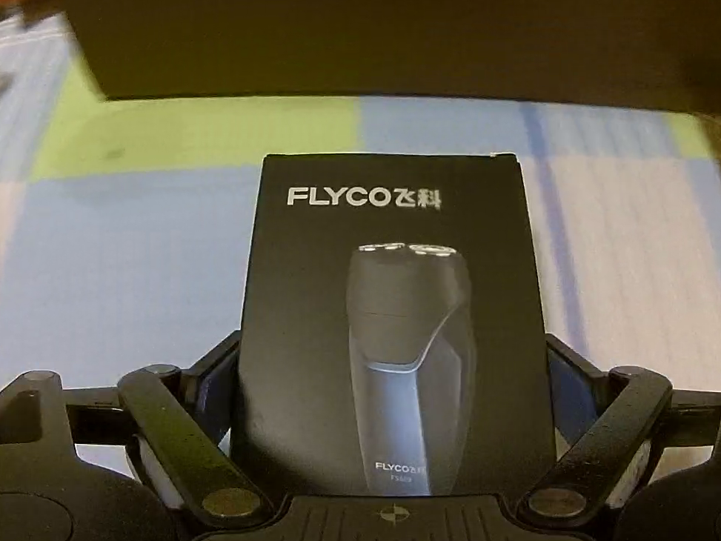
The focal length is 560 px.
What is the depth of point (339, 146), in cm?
21.3
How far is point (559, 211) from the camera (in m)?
0.203
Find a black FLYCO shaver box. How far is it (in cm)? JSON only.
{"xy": [393, 357], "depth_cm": 11.0}
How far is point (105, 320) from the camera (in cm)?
17.1
